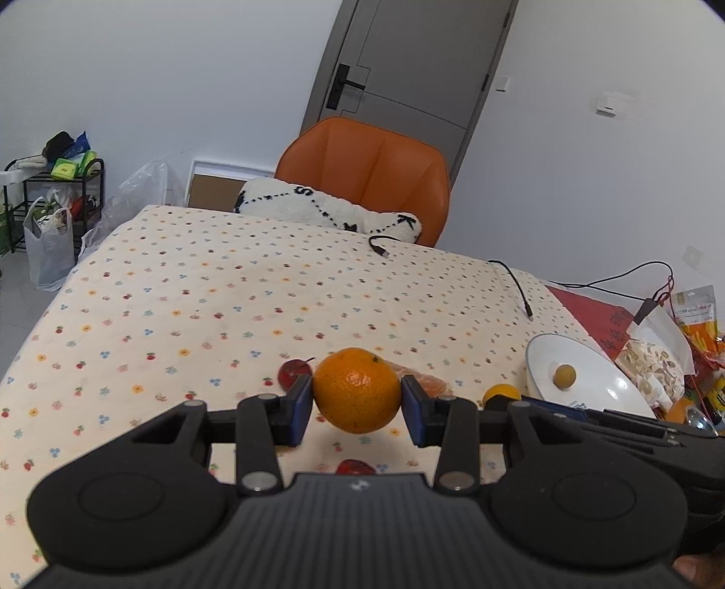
**Question:** Estimate how far from the lens the spot at [265, 272] is. Tell me briefly.
**Answer:** That's 345mm.

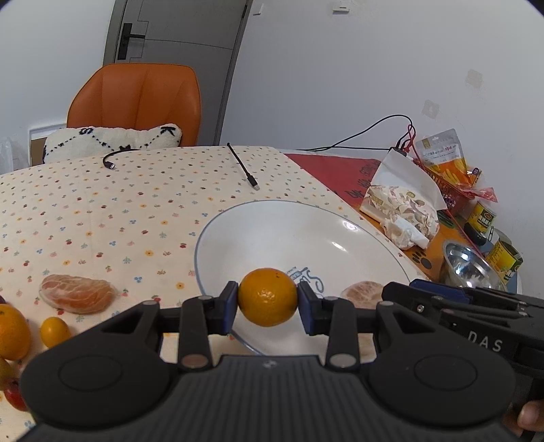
**Question:** Estimate how far from the lens the spot at [98, 317] is. Tell me briefly.
**Answer:** That's 155mm.

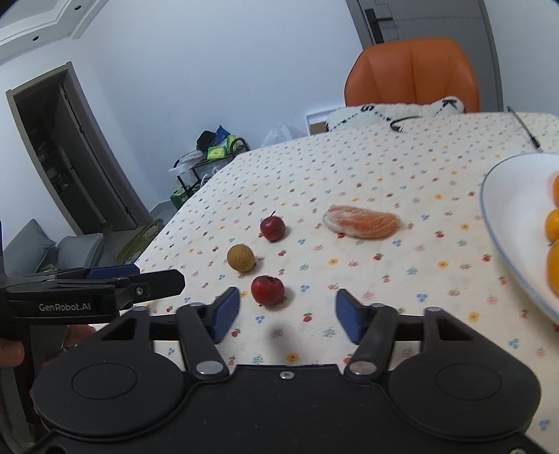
**Question:** Estimate how far from the lens the spot at [449, 203] is. Tell me briefly.
**Answer:** That's 211mm.

